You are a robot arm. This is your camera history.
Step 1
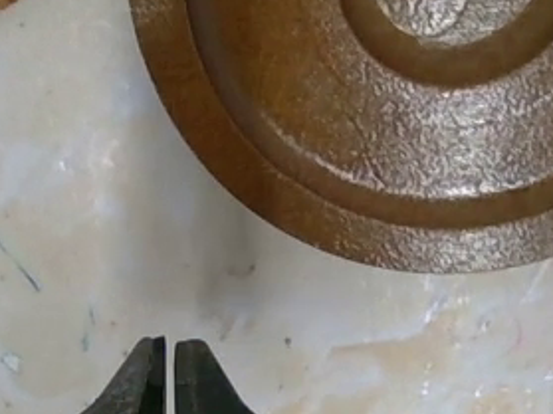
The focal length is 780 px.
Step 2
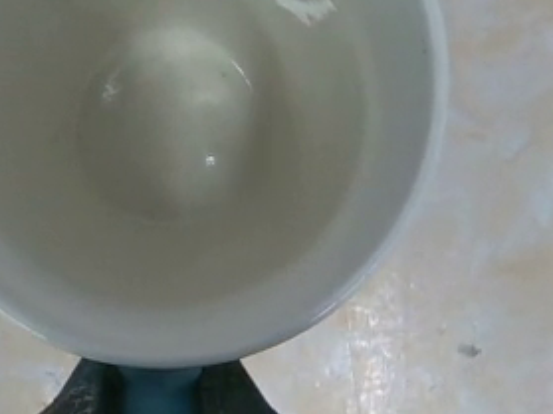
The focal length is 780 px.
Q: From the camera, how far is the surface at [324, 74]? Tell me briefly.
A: Looks like 132mm.
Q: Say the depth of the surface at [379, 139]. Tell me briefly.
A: That's 120mm.
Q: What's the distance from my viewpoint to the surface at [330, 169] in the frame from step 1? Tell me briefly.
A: I'd estimate 145mm.
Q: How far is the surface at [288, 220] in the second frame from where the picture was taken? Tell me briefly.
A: 131mm, roughly.
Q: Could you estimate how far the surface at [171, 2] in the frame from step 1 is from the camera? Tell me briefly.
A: Maybe 132mm.
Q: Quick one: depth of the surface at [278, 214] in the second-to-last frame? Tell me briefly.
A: I'd estimate 147mm.
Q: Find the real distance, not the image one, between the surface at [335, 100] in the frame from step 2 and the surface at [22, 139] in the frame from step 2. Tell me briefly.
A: Around 53mm, point to point.
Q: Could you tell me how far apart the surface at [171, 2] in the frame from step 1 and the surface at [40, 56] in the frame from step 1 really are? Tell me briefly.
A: About 27mm.
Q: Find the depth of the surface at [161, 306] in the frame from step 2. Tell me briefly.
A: Estimated at 122mm.
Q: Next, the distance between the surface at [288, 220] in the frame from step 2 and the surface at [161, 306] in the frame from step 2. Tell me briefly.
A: Straight line: 26mm.
